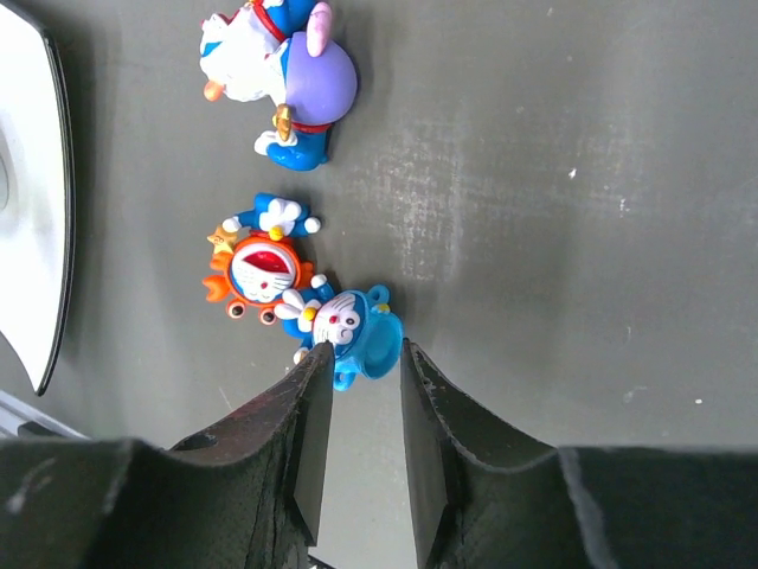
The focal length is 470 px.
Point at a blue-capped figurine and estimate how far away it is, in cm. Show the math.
Position in the image: (256, 53)
Edge pixels: (206, 85), (357, 85)
Apparent size = 357 − 206 = 151 px
True size ≈ 5.2 cm
Depth = focal length × true size ÷ apparent size = 470 × 5.2 ÷ 151 = 16.2 cm
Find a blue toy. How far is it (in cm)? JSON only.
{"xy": [357, 320], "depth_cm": 15.3}
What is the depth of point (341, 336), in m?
0.152
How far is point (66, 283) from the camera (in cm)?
26.2
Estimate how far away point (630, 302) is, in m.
0.132
